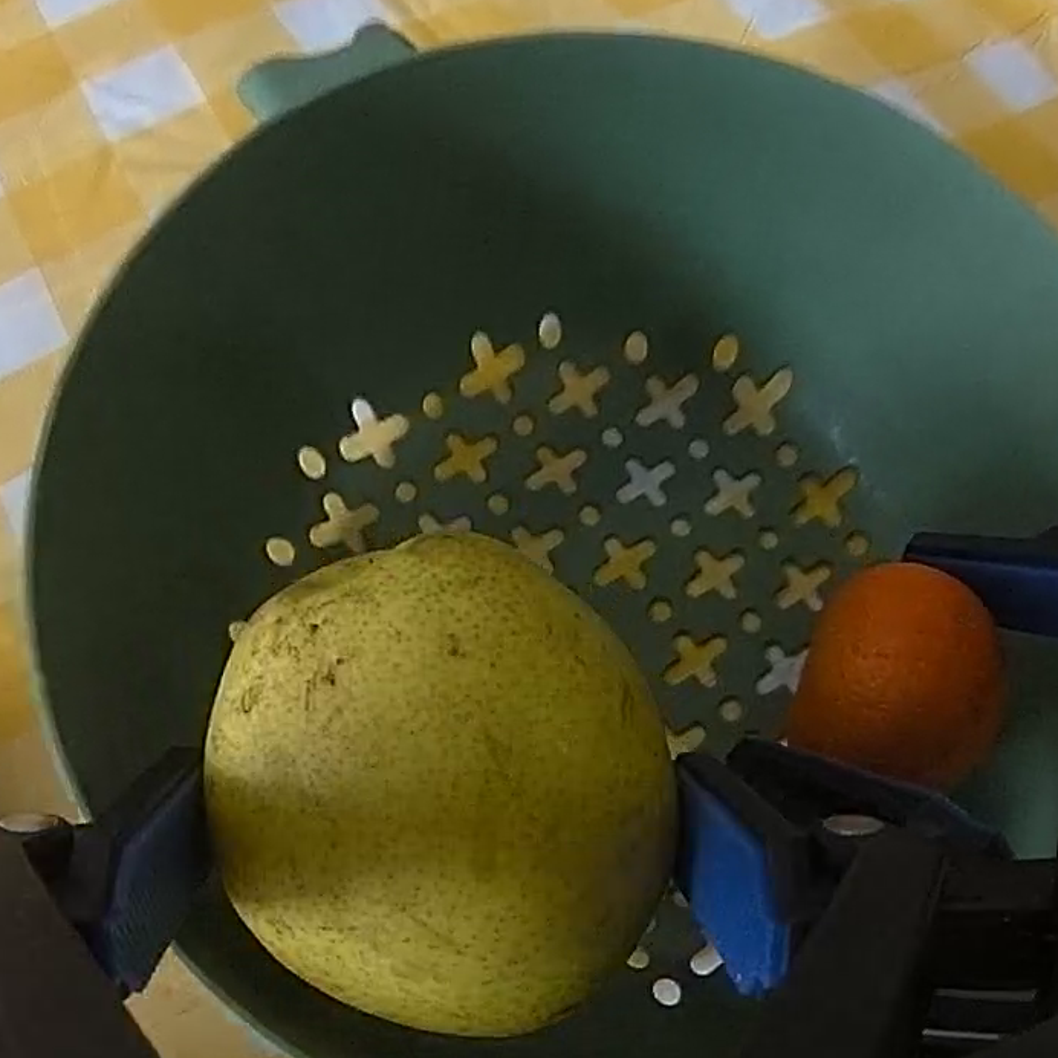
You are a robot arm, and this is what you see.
Input: Can I get the width of the big yellow-green pomelo at [441, 782], in centimeters? Format: JSON
Output: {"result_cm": 5.5}
Input: distance from camera to the big yellow-green pomelo at [441, 782], in centimeters? Format: JSON
Output: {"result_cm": 12.0}
Input: From the camera, how far is the orange at [899, 693], in centimeters? Format: JSON
Output: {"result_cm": 17.2}
